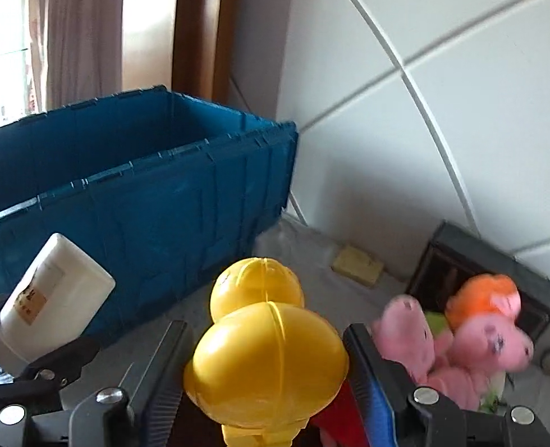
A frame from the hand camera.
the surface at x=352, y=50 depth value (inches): 25.9
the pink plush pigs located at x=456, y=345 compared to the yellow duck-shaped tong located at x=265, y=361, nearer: yellow duck-shaped tong
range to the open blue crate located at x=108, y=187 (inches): 13.4
